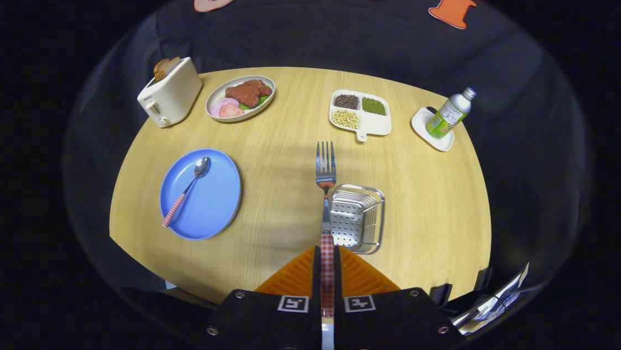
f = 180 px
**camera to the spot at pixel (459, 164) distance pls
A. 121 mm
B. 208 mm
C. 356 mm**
C

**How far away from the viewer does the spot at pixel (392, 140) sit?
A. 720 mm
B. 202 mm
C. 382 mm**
C

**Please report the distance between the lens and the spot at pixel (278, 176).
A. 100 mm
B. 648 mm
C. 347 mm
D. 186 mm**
C

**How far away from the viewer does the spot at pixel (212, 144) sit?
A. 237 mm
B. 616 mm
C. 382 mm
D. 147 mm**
C

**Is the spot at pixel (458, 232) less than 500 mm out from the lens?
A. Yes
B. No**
A

